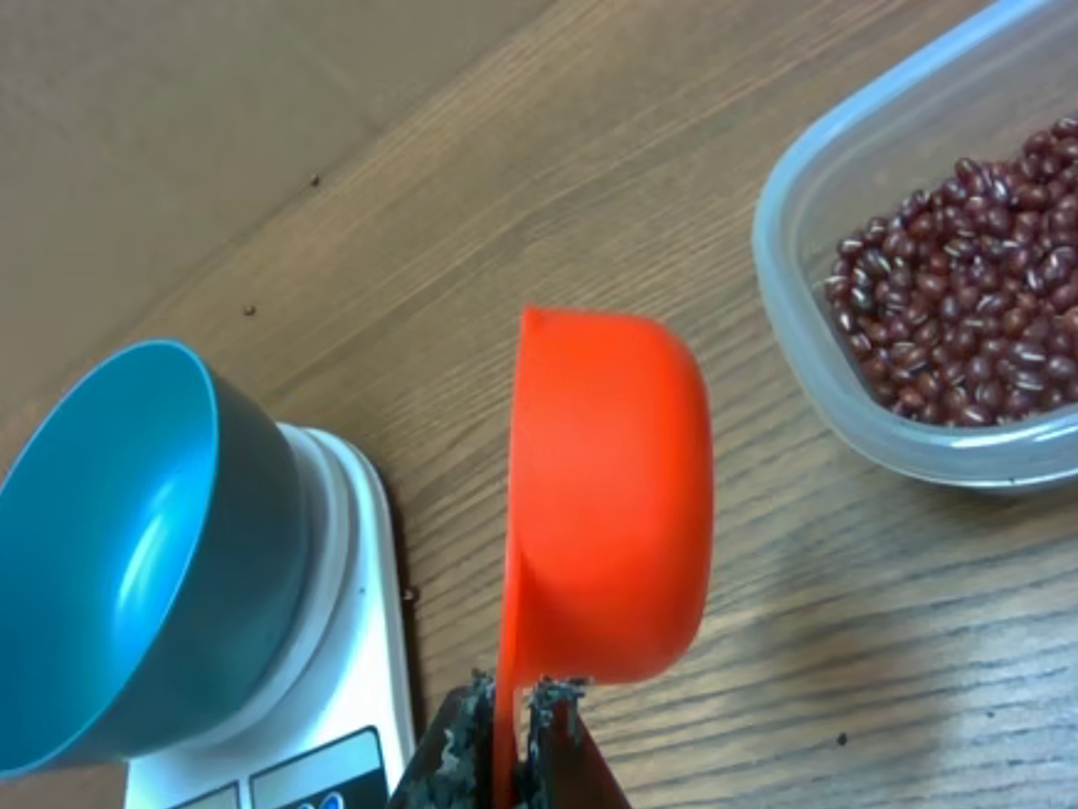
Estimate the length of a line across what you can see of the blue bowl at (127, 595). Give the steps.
True size ≈ 15.4 cm
Opposite edges: (17, 774), (240, 396)
Size in pixels = √((240 - 17)² + (774 - 396)²) = 439 px
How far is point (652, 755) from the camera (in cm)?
24.9
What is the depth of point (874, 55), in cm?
31.2
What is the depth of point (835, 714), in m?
0.225
